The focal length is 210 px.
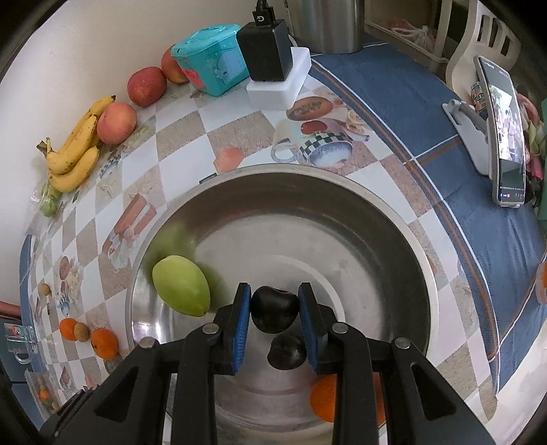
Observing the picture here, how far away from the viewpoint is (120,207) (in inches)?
8.13

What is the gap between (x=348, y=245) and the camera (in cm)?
14.4

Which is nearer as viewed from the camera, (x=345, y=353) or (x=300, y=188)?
(x=345, y=353)

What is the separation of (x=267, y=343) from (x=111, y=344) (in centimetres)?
16.9

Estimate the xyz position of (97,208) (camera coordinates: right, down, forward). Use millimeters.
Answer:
(-248, -38, 219)

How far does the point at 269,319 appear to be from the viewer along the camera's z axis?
0.112 m

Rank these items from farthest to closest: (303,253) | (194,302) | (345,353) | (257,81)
1. (257,81)
2. (303,253)
3. (194,302)
4. (345,353)

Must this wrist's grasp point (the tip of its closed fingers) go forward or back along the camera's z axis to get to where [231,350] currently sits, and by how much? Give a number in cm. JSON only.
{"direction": "back", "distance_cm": 6.0}

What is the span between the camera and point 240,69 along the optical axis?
0.670 ft

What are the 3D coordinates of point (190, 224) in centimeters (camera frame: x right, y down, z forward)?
(-6.5, -0.9, 15.8)

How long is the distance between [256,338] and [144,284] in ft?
0.328

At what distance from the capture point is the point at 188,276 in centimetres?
13.5

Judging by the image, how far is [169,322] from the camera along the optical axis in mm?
155

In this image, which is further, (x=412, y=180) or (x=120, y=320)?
(x=120, y=320)

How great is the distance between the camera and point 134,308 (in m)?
0.138

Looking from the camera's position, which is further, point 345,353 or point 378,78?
point 378,78

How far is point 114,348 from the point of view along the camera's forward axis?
15.0cm

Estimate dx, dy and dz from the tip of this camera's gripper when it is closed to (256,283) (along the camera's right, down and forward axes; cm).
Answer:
(-1.3, -0.1, 2.5)

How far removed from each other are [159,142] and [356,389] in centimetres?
29.1

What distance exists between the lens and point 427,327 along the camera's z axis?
0.312ft

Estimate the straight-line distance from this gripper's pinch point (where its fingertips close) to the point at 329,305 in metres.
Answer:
0.043

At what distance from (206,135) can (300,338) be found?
21.5 centimetres

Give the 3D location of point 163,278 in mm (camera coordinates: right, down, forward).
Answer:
(-77, 30, 133)

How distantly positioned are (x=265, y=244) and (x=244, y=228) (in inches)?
0.81

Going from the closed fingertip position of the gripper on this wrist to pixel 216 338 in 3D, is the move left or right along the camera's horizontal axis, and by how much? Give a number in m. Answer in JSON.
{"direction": "left", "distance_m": 0.023}

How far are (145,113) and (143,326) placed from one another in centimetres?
31.9

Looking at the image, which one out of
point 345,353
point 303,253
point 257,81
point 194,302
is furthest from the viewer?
point 257,81
